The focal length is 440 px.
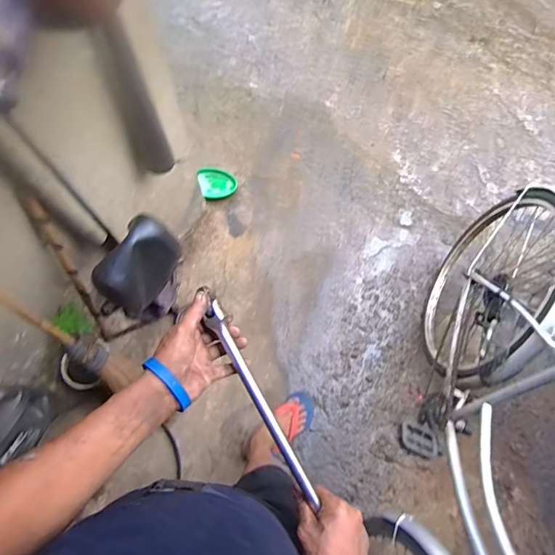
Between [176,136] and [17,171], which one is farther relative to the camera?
[176,136]

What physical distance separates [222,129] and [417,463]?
1384 millimetres

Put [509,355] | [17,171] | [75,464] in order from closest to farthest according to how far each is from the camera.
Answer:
[75,464] < [17,171] < [509,355]

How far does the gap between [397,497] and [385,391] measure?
31.7 centimetres

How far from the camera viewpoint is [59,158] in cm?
84.7

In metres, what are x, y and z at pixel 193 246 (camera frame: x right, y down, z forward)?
(-0.297, -0.109, 1.548)

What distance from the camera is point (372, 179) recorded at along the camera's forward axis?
167.4 cm

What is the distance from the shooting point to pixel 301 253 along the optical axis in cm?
155.8

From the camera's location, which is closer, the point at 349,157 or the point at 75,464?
the point at 75,464

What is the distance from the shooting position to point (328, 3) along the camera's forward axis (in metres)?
1.968

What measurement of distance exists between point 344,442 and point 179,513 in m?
1.059

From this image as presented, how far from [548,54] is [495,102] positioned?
35.2 cm

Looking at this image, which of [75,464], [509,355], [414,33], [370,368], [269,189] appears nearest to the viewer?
[75,464]

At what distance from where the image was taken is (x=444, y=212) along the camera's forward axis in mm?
1640

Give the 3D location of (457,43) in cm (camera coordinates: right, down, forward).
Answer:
(78.1, -101.8, 190.3)

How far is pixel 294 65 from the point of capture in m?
1.877

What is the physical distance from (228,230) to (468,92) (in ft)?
3.811

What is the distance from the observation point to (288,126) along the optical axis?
1755 millimetres

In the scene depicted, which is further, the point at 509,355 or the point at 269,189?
the point at 269,189

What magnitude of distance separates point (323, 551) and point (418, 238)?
4.158 feet

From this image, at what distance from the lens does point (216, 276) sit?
4.953 feet

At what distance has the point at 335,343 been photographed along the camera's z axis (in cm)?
146.1

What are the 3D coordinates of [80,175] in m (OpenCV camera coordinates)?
(-0.417, -0.217, 0.930)
